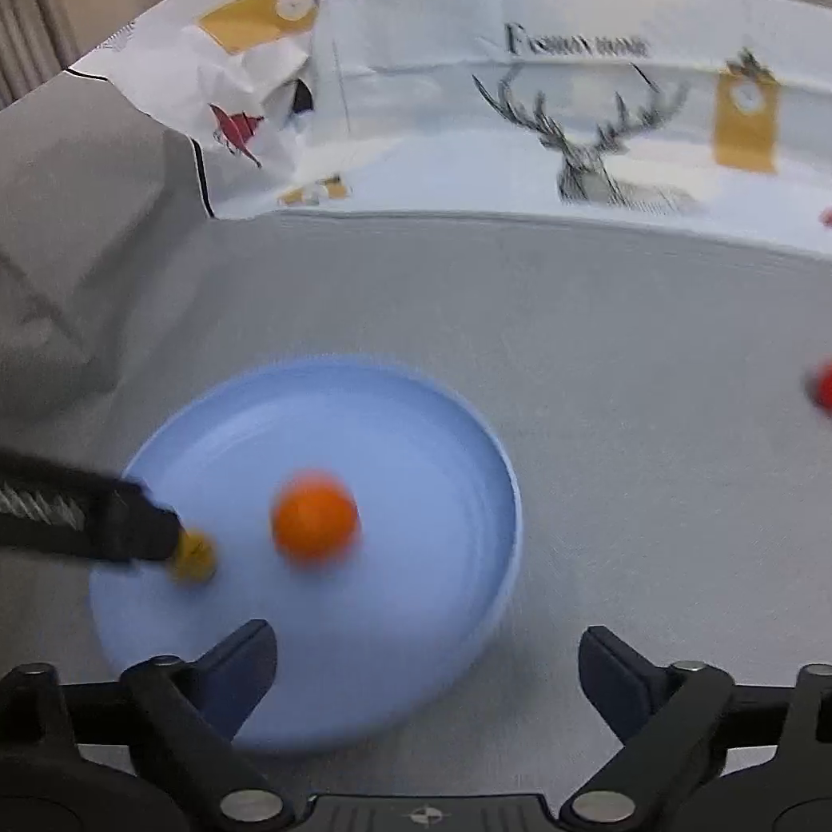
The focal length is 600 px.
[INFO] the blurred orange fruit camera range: 24.3 cm
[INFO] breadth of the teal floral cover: not found
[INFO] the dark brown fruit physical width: dark brown fruit not found
